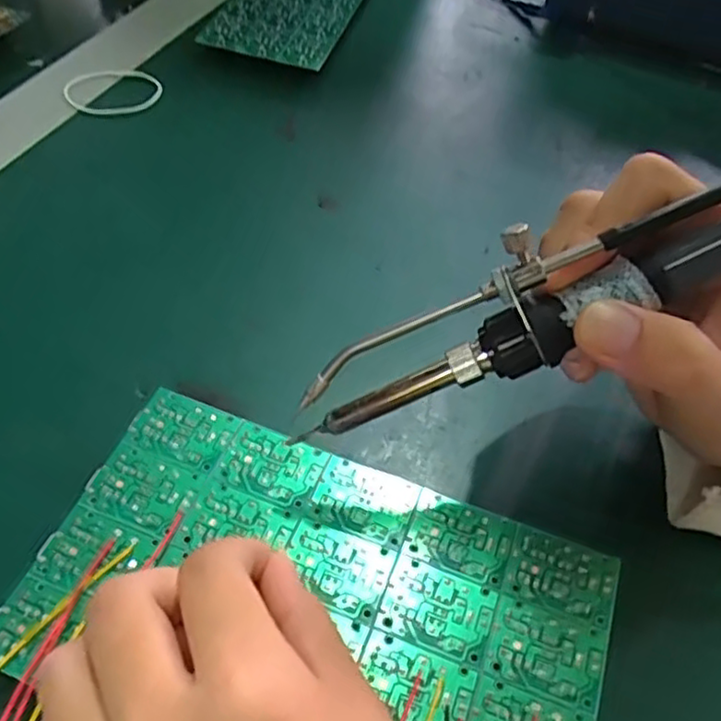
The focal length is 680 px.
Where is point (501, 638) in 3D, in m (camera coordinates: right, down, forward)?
(0.044, 0.086, 0.208)

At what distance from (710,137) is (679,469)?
29.4 cm

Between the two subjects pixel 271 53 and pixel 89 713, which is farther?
pixel 271 53

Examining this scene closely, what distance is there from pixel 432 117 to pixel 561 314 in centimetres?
25.6

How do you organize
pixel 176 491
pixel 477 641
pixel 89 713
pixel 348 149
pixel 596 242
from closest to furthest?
pixel 89 713 < pixel 596 242 < pixel 477 641 < pixel 176 491 < pixel 348 149

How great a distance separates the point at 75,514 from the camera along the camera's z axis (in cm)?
22.3

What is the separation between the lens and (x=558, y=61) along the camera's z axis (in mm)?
452

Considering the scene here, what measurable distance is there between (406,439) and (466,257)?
110mm

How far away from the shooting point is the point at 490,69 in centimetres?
43.3

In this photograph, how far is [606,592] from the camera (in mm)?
219

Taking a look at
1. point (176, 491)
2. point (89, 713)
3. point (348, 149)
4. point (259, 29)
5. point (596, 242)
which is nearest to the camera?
point (89, 713)

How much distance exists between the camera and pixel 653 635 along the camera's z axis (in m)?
0.22

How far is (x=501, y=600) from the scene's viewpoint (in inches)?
8.49

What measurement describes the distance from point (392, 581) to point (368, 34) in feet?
1.18

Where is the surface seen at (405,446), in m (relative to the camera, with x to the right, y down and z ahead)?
(0.017, 0.034, 0.264)

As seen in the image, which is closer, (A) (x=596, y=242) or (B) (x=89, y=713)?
(B) (x=89, y=713)

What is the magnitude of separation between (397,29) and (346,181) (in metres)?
0.16

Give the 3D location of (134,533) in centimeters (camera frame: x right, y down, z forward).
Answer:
(-7.3, 5.6, 22.1)

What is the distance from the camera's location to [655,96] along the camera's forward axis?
1.441 ft

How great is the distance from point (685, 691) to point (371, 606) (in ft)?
0.34

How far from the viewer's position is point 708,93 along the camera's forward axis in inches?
16.66

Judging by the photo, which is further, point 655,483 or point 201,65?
point 201,65

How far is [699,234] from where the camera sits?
0.18 m
